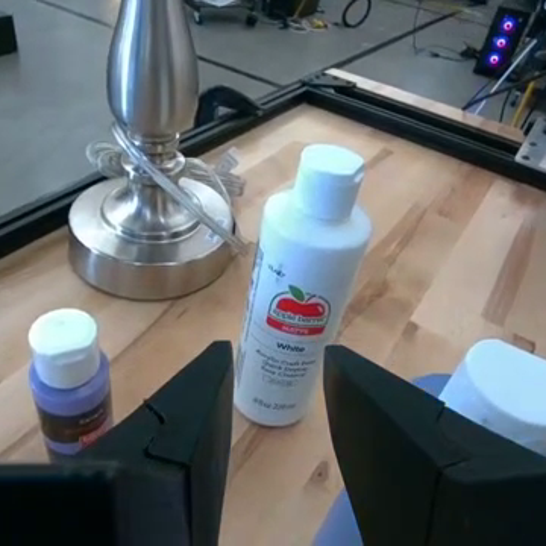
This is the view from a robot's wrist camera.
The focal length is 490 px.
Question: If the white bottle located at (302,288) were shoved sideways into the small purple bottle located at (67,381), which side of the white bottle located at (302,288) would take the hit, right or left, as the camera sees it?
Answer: left

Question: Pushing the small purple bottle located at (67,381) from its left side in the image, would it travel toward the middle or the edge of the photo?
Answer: the middle

